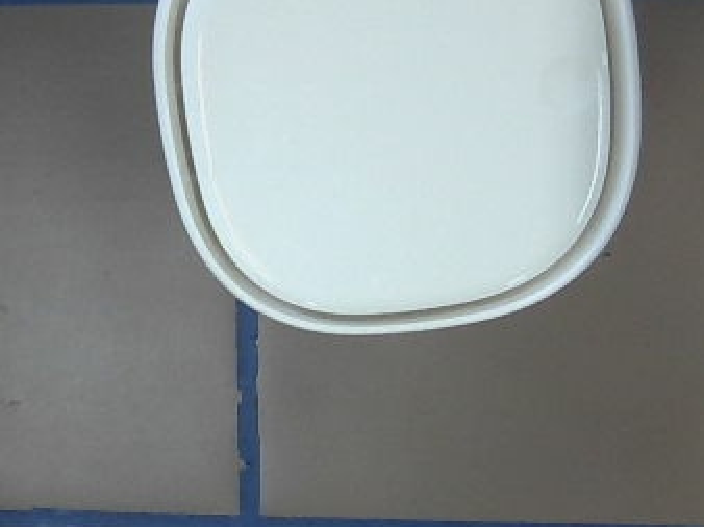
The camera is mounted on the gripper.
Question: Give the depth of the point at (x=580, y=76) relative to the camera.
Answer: 25.5 centimetres

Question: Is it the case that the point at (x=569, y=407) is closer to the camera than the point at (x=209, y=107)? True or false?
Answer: False

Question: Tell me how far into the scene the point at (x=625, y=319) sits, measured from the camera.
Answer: 41.3 centimetres

